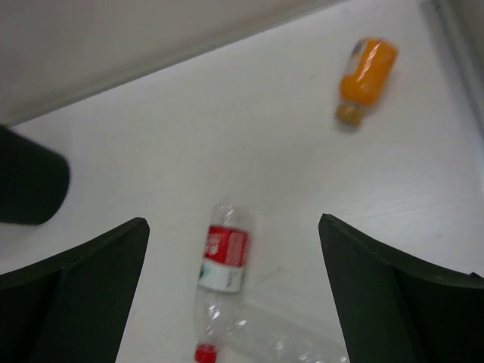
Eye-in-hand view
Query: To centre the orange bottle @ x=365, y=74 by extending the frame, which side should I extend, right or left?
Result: right
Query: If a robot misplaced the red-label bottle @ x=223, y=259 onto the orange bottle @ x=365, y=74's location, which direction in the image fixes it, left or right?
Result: left
